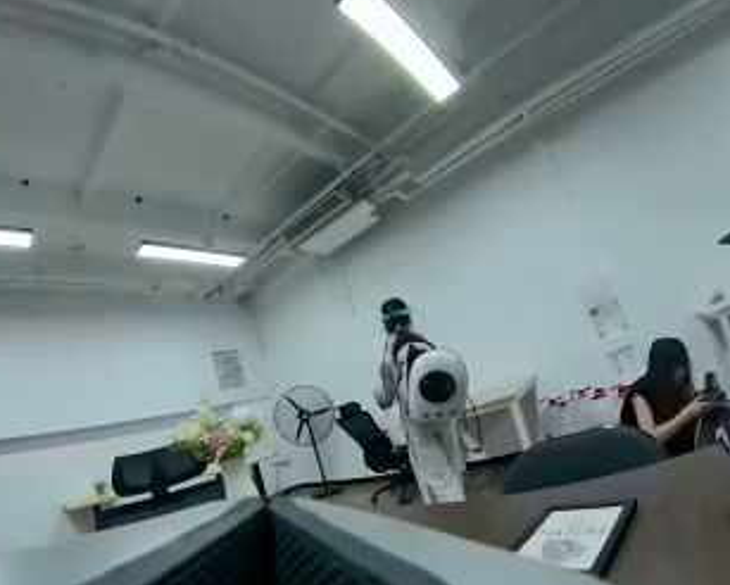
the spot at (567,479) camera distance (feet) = 2.5
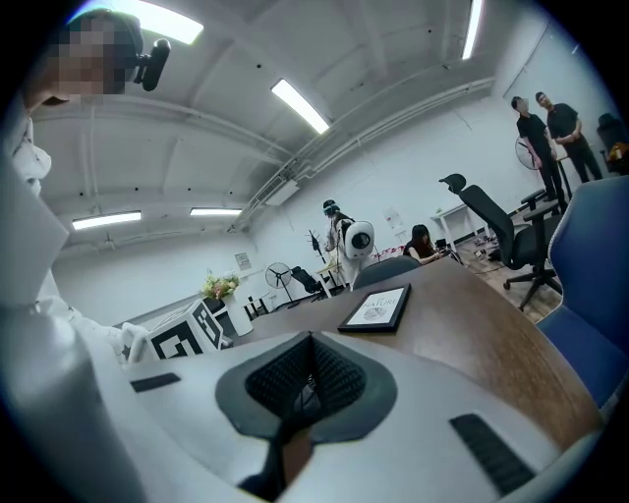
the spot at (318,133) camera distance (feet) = 6.6
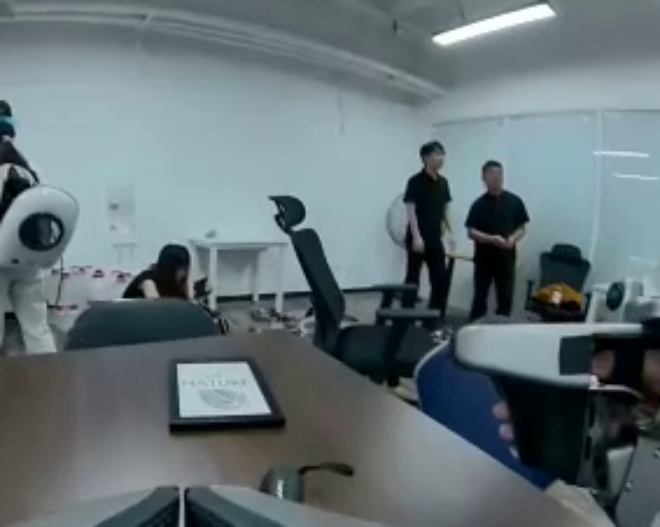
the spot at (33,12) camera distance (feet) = 5.9
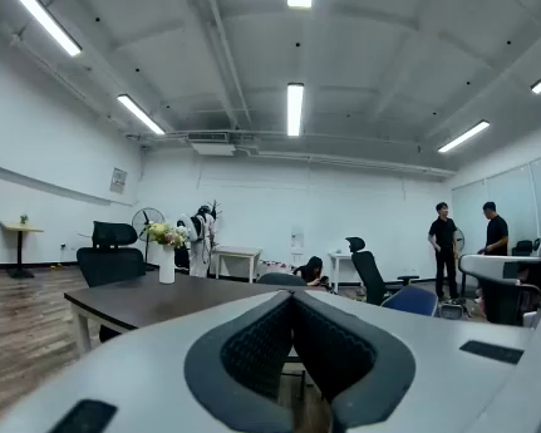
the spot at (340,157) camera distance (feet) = 11.3
